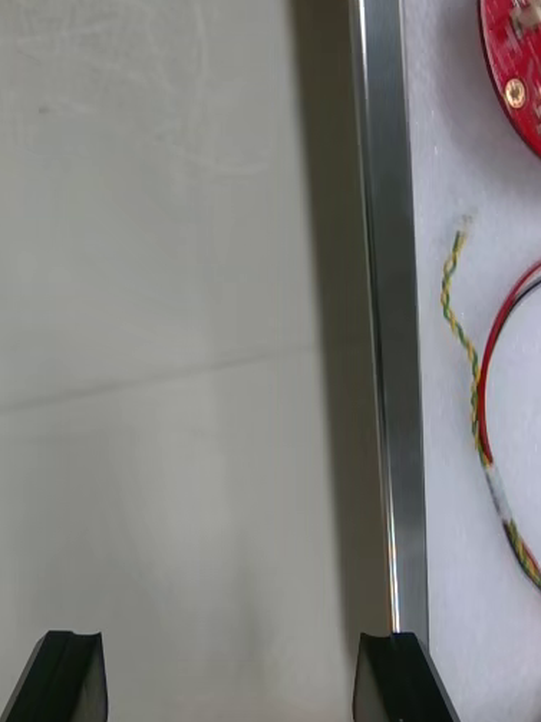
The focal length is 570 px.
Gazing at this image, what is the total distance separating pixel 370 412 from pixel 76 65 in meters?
0.13

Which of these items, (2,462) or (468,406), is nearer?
(2,462)

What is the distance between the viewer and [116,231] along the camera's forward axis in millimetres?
156

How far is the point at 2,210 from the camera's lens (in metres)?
0.14

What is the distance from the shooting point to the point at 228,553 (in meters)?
0.19

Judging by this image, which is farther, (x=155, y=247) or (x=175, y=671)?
(x=175, y=671)

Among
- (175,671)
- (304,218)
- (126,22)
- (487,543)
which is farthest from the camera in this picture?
(487,543)

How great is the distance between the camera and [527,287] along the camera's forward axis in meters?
0.19

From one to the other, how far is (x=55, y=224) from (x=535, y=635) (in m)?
0.24

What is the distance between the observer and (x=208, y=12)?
14.9 centimetres

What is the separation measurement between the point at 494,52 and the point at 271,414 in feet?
0.41

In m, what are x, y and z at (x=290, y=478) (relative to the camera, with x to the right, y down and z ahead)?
(0.007, 0.039, 0.188)

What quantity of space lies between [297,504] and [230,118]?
122mm

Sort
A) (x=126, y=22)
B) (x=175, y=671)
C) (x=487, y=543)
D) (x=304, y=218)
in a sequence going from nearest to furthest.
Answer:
(x=126, y=22) → (x=304, y=218) → (x=175, y=671) → (x=487, y=543)

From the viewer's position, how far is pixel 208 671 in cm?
19.9

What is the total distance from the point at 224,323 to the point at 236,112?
0.193ft

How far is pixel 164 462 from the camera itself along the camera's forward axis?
0.574 ft

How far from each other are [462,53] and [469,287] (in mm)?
69

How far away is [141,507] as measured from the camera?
176 millimetres

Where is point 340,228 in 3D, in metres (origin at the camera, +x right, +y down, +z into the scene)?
(0.021, -0.040, 0.173)

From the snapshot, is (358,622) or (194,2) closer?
(194,2)

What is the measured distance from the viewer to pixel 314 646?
0.21 metres

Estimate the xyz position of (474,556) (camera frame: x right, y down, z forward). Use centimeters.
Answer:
(7.6, 7.4, 21.6)
